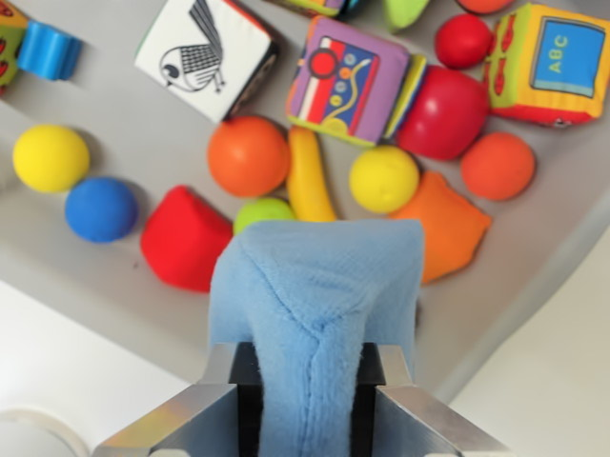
(1) Taking the point at (477, 40) as the closer one, how much farther is the point at (190, 306) in centimetres? Answer in a sentence.
Solution: My estimate is 8.3 centimeters.
(2) Estimate how far from the lens the point at (497, 374) is. Report lengths in centimetres. Tell me briefly.
Solution: Estimated at 53.3 centimeters.
(3) What is the distance between the camera and the point at (501, 78) in centimetres? Answer in a sentence.
Solution: The camera is 39.7 centimeters from the point at (501, 78).
(4) distance camera the point at (226, 193)
Report lengths in centimetres. Tell me briefly.
Solution: Depth: 47.9 centimeters.
(5) Along the viewing direction, how far away is the point at (520, 65) in centimetres? Answer in a sentence.
Solution: The point at (520, 65) sits about 37.8 centimeters away.
